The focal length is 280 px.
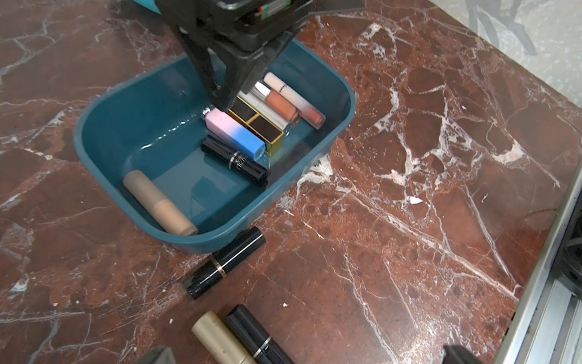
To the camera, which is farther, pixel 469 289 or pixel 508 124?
pixel 508 124

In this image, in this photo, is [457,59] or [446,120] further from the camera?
[457,59]

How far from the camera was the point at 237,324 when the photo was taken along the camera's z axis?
0.740 ft

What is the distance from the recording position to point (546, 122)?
43.9cm

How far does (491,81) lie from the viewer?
47.0 centimetres

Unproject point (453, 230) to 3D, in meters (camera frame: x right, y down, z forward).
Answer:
(0.193, 0.054, 0.316)

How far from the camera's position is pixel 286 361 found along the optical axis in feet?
0.711

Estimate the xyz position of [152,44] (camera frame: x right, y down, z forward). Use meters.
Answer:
(-0.183, -0.171, 0.397)

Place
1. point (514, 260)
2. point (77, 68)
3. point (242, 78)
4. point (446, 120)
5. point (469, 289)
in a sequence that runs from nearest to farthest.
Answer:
point (242, 78)
point (469, 289)
point (514, 260)
point (77, 68)
point (446, 120)

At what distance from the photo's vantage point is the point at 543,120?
44.1 cm

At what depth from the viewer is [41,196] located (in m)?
0.275

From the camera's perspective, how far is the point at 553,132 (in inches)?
16.90

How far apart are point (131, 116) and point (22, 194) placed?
0.120m

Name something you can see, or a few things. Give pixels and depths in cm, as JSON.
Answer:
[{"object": "gold lipstick", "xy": [228, 355], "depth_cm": 21.3}, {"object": "storage box", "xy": [151, 146], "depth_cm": 31.3}, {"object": "black lipstick", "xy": [263, 348], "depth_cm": 21.7}]

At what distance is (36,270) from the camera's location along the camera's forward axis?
244mm

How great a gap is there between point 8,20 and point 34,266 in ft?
1.038

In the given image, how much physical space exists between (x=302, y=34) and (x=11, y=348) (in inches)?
18.65

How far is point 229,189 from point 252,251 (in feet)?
0.242
